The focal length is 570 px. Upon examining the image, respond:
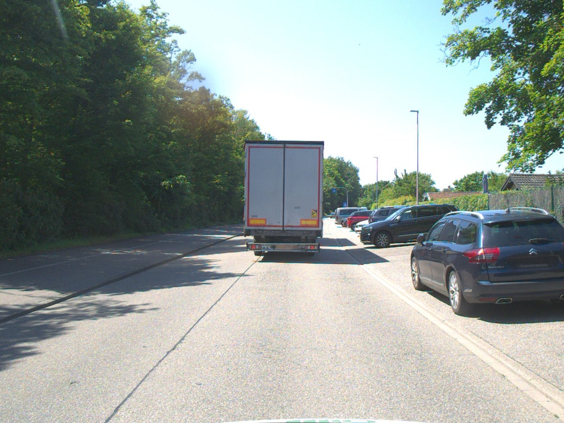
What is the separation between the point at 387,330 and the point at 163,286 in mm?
6681

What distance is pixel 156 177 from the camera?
32.5 m

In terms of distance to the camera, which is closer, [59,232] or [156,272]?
[156,272]

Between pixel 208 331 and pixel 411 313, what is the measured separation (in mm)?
3333

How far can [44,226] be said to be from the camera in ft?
71.5

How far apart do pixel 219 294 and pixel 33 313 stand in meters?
3.22

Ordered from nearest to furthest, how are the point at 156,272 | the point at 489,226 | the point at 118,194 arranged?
1. the point at 489,226
2. the point at 156,272
3. the point at 118,194

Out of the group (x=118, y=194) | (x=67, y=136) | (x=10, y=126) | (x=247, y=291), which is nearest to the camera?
(x=247, y=291)

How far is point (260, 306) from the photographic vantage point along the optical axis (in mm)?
9323

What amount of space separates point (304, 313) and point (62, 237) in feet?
68.6

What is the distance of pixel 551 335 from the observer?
679 centimetres

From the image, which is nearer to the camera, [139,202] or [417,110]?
[139,202]

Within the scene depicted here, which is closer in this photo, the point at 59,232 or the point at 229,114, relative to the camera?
the point at 59,232

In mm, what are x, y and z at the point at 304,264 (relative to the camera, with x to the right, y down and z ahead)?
(708, 1552, 17571)

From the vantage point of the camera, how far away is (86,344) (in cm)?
697

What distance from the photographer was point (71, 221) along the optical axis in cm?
2744

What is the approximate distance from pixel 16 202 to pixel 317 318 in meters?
15.2

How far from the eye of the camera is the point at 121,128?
79.7ft

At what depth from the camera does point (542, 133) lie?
59.2 feet

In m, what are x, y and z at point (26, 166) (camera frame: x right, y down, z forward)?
(-10.00, -1.69, 22.61)

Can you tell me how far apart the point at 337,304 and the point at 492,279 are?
277 centimetres

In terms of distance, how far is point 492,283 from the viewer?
7726 millimetres

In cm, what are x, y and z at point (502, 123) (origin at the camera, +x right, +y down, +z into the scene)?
(762, -291, 1946)
